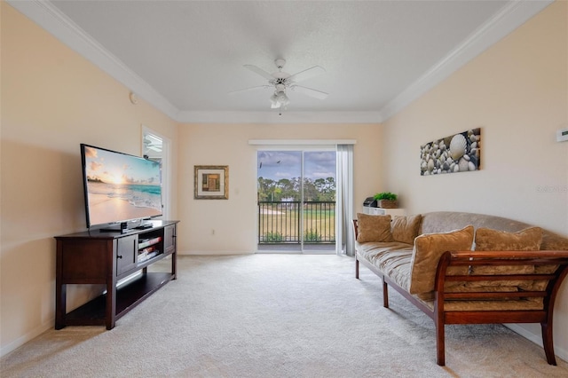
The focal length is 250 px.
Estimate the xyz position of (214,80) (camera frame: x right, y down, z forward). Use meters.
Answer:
(-0.96, -1.49, 3.41)

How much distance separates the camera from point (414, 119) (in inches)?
147

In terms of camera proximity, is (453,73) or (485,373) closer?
(485,373)

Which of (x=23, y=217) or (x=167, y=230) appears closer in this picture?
(x=23, y=217)

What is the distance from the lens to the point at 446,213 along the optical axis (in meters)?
2.80

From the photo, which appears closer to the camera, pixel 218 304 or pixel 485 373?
pixel 485 373

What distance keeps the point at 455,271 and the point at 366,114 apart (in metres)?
3.73

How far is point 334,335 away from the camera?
6.68 ft

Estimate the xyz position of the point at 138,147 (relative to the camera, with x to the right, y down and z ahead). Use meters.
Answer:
(-2.04, -0.58, 3.47)

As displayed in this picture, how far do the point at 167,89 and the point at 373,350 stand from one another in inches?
161

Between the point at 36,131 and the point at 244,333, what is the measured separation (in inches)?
93.5

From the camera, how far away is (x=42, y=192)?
81.5 inches

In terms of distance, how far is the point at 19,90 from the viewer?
1.90 metres

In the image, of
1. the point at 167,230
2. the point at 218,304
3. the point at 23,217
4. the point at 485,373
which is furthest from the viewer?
the point at 167,230

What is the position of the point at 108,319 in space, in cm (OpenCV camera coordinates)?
(-151, 113, 213)

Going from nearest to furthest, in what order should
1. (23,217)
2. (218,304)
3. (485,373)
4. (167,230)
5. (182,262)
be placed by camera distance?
(485,373) → (23,217) → (218,304) → (167,230) → (182,262)

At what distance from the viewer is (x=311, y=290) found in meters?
3.00

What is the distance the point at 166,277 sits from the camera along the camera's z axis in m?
3.21

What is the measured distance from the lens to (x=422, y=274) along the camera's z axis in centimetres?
171

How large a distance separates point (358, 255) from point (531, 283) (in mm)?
1744

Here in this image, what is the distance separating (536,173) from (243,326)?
8.90ft

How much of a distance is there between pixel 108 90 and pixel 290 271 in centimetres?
332

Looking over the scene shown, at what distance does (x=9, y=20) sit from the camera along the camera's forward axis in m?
1.83
